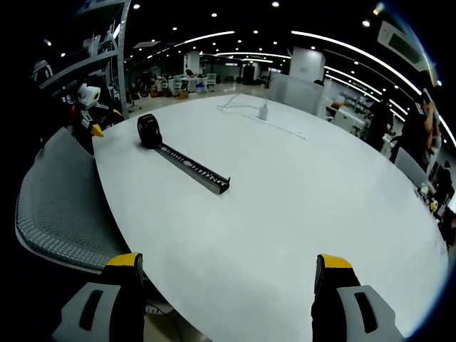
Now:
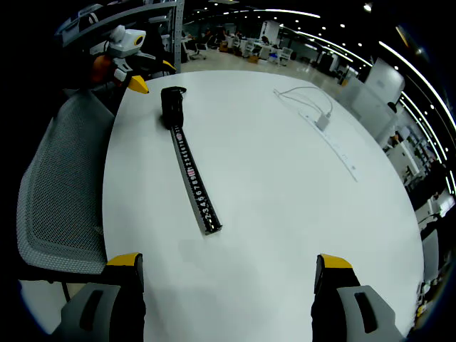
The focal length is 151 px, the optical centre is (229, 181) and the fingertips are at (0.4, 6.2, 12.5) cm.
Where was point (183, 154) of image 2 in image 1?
[174, 156]
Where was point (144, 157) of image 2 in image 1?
[139, 169]
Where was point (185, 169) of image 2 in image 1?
[182, 163]
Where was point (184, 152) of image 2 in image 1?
[174, 154]
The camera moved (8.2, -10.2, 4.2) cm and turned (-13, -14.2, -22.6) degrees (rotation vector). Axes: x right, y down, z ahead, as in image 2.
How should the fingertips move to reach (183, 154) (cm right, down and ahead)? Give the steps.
Match in image 1: (174, 156)
Lens distortion: small
Corrected for the turn = (174, 156) rotated by (13, 14.2, 22.6) degrees = (231, 109)
Parallax in x = 231 - 183 = 48 px
Pixels from centre = 231 - 229 = 2 px
Depth = (focal length * move right - pixels from centre * move ahead) / parallax = (151 * 8.2 - 2 * 4.2) / 48 = (1238.2 - 8.4) / 48 = 1229.8 / 48 = 25.6 cm
Right of the camera ~ -8.3 cm
Down from the camera ~ -4.8 cm
Offset = (right, down, depth) - fingertips = (-8.3, -4.8, 25.6) - (0.4, 6.2, 12.5) = (-8.7, -11.0, 13.1) cm
Is that point where the fingertips would close? no
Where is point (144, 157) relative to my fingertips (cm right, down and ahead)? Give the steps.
Match in image 1: (139, 169)
Lens distortion: noticeable, but triangulation still works here
Corrected for the turn = (139, 169) rotated by (13, 14.2, 22.6) degrees = (196, 111)
Parallax in x = 196 - 144 = 52 px
Pixels from centre = 196 - 229 = -33 px
Depth = (focal length * move right - pixels from centre * move ahead) / parallax = (151 * 8.2 - (-33) * 4.2) / 52 = (1238.2 - (-138.6)) / 52 = 1376.8 / 52 = 26.5 cm
Right of the camera ~ -17.2 cm
Down from the camera ~ -5.0 cm
Offset = (right, down, depth) - fingertips = (-17.2, -5.0, 26.5) - (0.4, 6.2, 12.5) = (-17.6, -11.2, 14.0) cm
Is that point where the fingertips would close? no
